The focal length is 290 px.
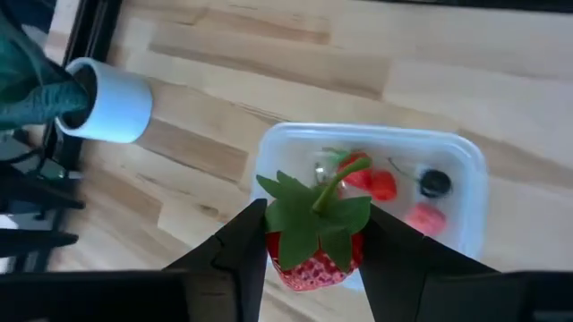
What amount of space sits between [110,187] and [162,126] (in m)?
0.135

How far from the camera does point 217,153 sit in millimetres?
350

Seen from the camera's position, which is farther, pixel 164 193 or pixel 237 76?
pixel 164 193

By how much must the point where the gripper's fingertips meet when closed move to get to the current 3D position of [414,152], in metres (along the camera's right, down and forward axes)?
(0.102, -0.029, 0.147)

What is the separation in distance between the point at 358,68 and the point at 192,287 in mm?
280

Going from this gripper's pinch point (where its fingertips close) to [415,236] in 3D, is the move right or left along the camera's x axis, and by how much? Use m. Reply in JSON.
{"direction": "right", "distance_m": 0.023}

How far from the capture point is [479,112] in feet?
0.781

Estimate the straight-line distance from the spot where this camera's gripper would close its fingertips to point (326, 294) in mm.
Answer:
207

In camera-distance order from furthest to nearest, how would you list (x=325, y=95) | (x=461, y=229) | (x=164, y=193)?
(x=164, y=193) > (x=325, y=95) > (x=461, y=229)

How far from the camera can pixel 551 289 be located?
0.116ft

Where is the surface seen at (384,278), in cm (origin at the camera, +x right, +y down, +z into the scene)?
(2.6, 3.1, 7.7)

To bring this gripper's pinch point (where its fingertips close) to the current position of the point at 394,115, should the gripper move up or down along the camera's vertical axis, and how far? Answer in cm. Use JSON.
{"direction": "up", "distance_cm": 6.3}

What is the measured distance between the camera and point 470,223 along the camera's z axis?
0.236 metres

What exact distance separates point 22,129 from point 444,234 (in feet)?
2.208

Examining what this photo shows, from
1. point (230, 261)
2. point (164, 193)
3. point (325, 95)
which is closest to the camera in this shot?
point (230, 261)

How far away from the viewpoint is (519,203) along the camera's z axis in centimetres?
22.3

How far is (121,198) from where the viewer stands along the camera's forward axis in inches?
16.53

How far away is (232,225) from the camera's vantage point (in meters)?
0.080

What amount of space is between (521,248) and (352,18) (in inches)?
9.83

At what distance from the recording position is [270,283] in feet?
1.017

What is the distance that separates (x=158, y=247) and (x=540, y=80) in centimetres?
43.9

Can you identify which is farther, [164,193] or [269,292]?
[164,193]

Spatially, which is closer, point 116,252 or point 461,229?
point 461,229

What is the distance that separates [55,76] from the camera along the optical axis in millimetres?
320

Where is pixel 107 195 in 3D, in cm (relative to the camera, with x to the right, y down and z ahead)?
(-27.3, 4.8, 43.4)

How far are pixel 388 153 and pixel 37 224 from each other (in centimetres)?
54.1

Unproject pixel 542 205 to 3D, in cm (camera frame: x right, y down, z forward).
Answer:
(19.2, 3.1, 21.7)
